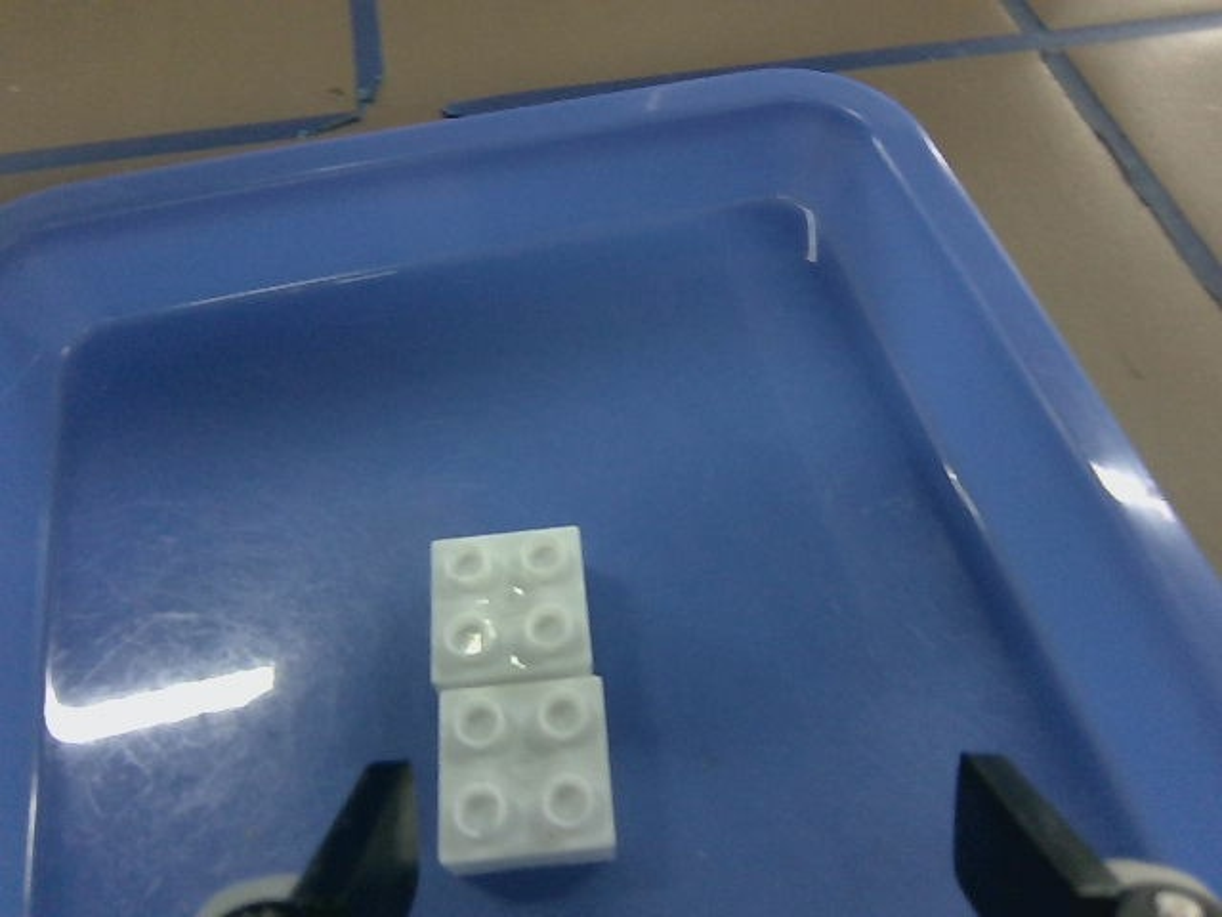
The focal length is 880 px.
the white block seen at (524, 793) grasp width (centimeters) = 3.1
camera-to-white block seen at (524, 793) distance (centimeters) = 16.2
